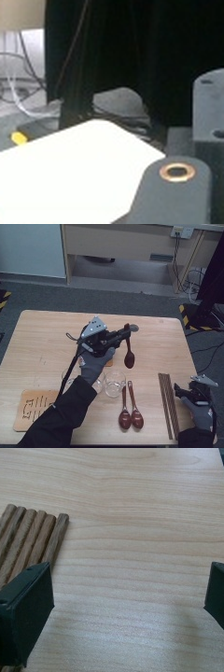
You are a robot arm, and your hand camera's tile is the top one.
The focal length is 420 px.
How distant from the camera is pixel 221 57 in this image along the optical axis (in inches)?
51.84

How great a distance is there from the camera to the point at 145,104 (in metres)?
1.671

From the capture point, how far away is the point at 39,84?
1994 millimetres

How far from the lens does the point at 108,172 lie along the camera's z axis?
52.9 centimetres

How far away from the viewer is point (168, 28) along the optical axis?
1471mm

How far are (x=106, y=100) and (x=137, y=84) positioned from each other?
0.148 metres

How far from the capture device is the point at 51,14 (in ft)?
4.689

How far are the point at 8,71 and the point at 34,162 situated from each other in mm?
1534

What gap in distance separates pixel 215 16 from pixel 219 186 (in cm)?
130.7

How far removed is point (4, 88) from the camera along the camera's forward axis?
188.7cm

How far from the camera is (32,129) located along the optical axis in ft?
5.458

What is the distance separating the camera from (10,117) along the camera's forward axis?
1737 millimetres

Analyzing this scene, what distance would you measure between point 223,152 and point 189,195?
16 millimetres

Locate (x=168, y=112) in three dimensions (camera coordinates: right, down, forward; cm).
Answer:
(21.3, 0.0, 156.5)

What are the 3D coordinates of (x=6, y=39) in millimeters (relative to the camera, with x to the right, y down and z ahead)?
(-431, -309, 1898)

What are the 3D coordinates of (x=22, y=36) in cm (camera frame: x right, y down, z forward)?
(-35.8, -31.7, 183.7)
